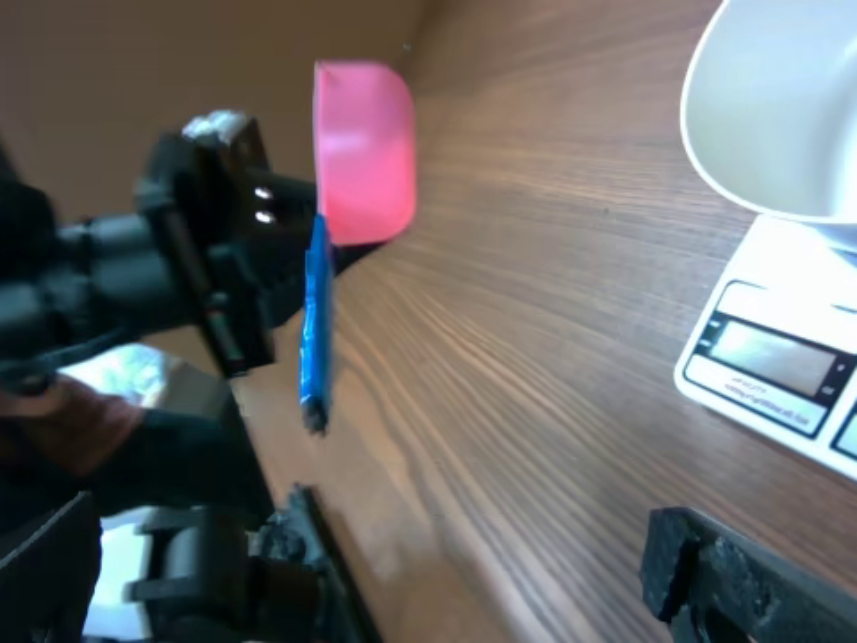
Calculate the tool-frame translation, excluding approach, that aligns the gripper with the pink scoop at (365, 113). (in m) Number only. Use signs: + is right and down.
(-0.007, -0.052)
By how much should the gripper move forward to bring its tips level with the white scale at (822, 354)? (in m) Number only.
0.143
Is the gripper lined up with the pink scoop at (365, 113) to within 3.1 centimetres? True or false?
false
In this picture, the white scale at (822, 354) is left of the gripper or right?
right
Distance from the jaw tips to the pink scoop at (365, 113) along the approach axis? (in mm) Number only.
149
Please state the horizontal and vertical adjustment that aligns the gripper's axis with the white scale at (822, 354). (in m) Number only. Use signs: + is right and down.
(0.184, 0.042)
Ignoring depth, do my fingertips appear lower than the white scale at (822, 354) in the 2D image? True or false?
true
